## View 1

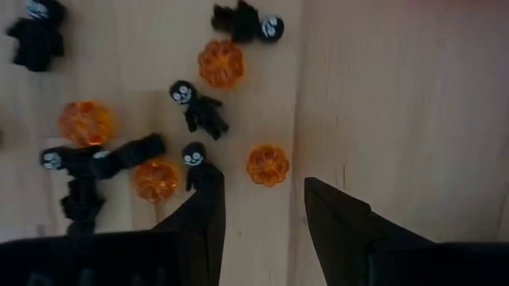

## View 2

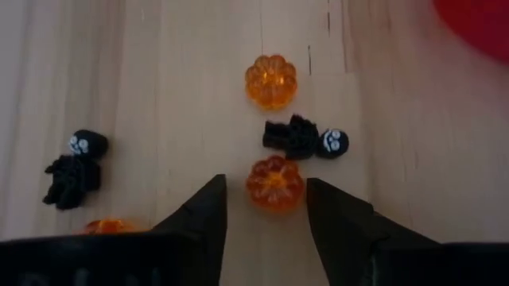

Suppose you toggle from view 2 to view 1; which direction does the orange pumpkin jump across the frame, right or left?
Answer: left
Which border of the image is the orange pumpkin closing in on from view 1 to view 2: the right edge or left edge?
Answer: right edge
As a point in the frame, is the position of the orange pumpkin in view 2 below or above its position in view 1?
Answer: below
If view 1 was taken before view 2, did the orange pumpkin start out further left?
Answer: yes
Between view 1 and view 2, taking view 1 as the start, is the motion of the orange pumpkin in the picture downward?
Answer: yes
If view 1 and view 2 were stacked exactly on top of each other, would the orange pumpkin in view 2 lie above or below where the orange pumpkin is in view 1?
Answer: below
